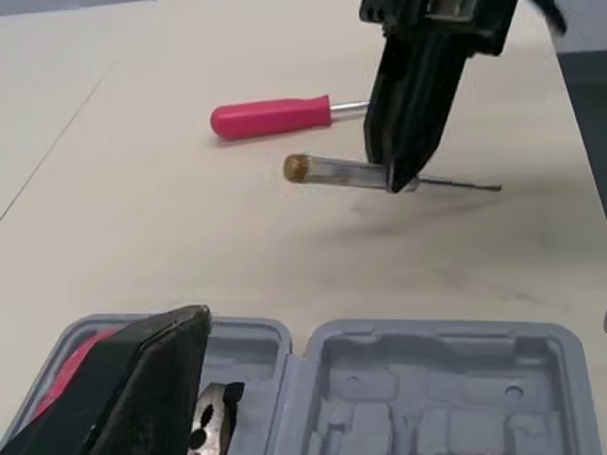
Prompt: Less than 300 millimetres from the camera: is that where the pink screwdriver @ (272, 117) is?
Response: No

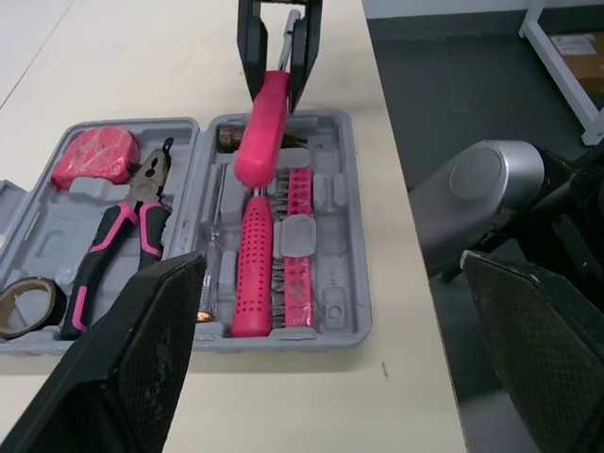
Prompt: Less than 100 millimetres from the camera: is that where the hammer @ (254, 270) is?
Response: No

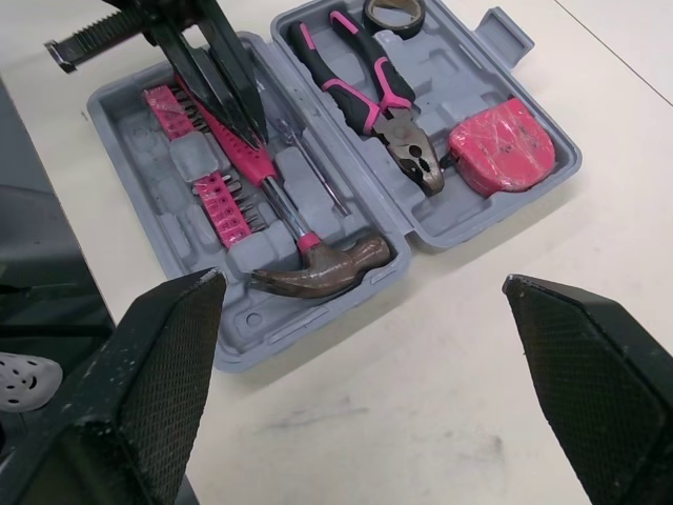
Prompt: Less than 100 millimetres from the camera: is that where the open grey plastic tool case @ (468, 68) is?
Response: No

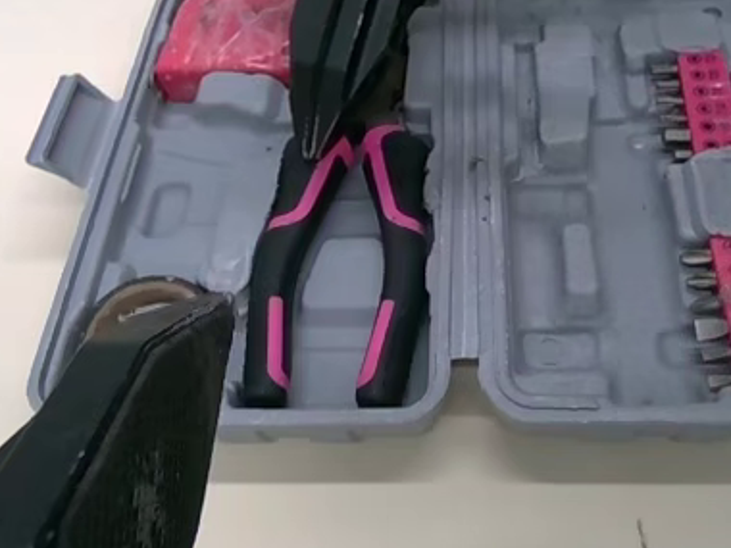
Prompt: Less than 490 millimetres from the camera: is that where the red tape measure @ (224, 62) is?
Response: Yes

